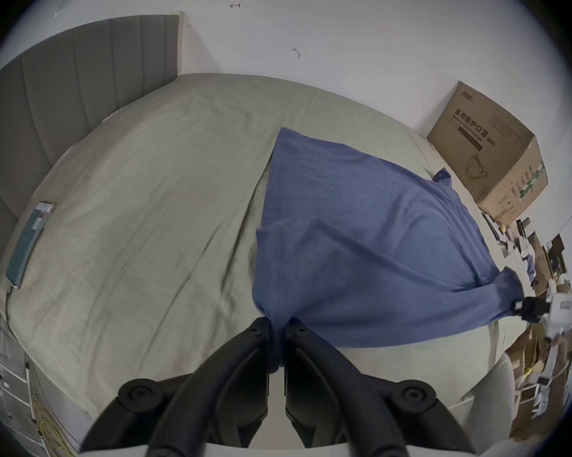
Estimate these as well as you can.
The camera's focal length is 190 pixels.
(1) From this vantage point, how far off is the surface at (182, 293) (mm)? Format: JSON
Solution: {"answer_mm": 152}
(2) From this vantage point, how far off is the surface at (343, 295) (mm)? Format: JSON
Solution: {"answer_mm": 179}
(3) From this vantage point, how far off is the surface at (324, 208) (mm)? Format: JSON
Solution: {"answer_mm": 251}
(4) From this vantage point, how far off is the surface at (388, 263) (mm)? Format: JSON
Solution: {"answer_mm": 216}
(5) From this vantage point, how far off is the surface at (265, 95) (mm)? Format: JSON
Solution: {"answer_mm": 520}
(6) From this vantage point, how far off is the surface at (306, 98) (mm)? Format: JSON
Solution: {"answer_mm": 591}
